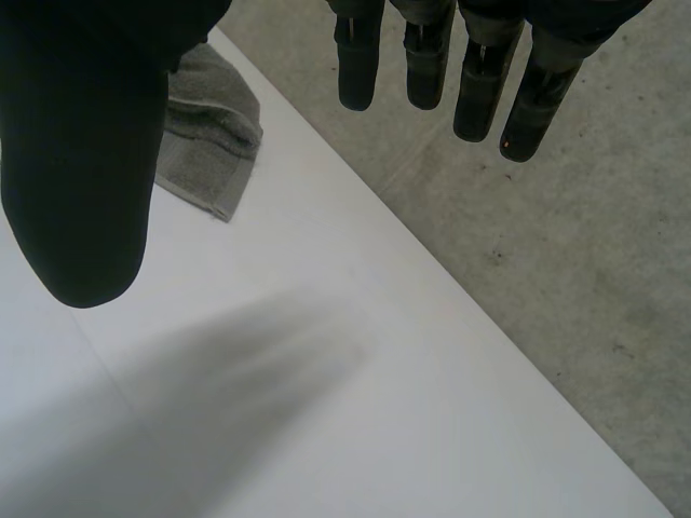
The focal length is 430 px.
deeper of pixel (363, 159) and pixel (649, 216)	Pixel (363, 159).
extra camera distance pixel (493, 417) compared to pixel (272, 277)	0.07 metres.
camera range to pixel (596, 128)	0.56 metres.
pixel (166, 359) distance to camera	0.25 metres.
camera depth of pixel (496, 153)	0.63 metres.
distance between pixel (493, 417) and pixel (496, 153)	0.37 metres.
